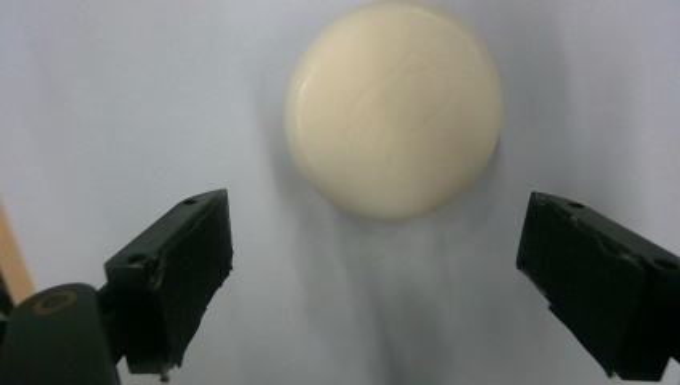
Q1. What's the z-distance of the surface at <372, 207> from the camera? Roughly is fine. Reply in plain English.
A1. Relative to the camera, the surface at <372, 207> sits at a depth of 10 centimeters.

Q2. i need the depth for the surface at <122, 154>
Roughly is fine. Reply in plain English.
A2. The z-distance from the camera to the surface at <122, 154> is 14 centimeters.

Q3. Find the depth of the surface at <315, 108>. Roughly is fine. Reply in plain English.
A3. The depth of the surface at <315, 108> is 10 centimeters.

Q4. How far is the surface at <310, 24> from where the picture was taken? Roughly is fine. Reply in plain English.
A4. The range from the camera to the surface at <310, 24> is 13 centimeters.

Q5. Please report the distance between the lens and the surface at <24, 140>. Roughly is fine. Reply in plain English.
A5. Measured from the camera, the surface at <24, 140> is 14 centimeters away.

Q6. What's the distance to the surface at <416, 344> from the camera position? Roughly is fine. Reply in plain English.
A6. Along the camera's viewing axis, the surface at <416, 344> is 15 centimeters out.

